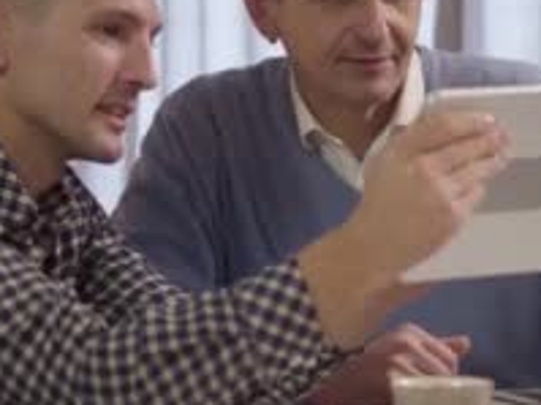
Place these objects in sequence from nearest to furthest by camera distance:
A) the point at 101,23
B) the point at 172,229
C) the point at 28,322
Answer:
1. the point at 28,322
2. the point at 101,23
3. the point at 172,229

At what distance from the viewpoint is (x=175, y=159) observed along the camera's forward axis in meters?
2.53

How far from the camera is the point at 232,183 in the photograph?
2535 mm

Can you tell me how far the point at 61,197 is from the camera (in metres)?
2.12

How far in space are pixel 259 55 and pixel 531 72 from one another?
0.88 metres

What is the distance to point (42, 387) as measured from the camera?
1730mm

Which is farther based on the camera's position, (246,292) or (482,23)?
(482,23)

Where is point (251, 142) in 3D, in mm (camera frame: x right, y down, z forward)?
(-21, -65, 2551)

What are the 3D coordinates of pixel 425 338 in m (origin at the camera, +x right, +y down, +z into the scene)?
(0.14, 0.12, 2.12)

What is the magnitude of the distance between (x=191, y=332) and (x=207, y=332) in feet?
0.04

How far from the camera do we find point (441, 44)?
3.44 meters

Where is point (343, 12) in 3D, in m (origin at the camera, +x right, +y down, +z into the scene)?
(0.08, -0.20, 2.47)

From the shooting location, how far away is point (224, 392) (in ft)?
5.68

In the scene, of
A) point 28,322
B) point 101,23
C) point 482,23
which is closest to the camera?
point 28,322

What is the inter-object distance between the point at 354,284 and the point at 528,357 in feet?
2.67

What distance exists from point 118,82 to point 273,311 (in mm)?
412

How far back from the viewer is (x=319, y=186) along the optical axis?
99.8 inches

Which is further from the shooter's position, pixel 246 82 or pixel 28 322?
pixel 246 82

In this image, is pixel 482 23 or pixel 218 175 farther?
pixel 482 23

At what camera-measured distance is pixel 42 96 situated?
206cm

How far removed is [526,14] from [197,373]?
1830mm

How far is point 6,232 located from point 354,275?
403mm

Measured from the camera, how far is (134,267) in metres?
2.18
